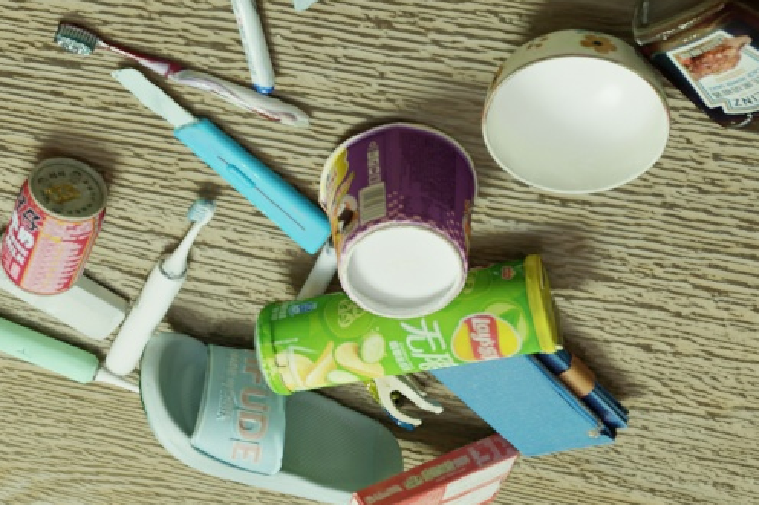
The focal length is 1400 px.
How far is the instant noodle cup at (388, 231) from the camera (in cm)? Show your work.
Edges: (398, 122), (398, 317)
True size across the view ≈ 13.3 cm
Size in the image = 317 - 122 = 195 px
Distance from the camera = focal length * true size / size in the image = 1400 * 13.3 / 195 = 95.5 cm
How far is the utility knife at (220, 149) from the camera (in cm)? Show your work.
Edges: (126, 67), (328, 243)
True size across the view ≈ 19.3 cm
Size in the image = sqrt((328 - 126)^2 + (243 - 67)^2) = 268 px
Distance from the camera = focal length * true size / size in the image = 1400 * 19.3 / 268 = 100.8 cm
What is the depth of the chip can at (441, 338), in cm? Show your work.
Edges: (257, 355), (553, 301)
True size across the view ≈ 22.1 cm
Size in the image = sqrt((553 - 257)^2 + (355 - 301)^2) = 301 px
Distance from the camera = focal length * true size / size in the image = 1400 * 22.1 / 301 = 102.8 cm
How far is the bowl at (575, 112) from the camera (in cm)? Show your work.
Edges: (482, 113), (669, 114)
True size across the view ≈ 11.8 cm
Size in the image = sqrt((669 - 482)^2 + (114 - 113)^2) = 187 px
Distance from the camera = focal length * true size / size in the image = 1400 * 11.8 / 187 = 88.3 cm
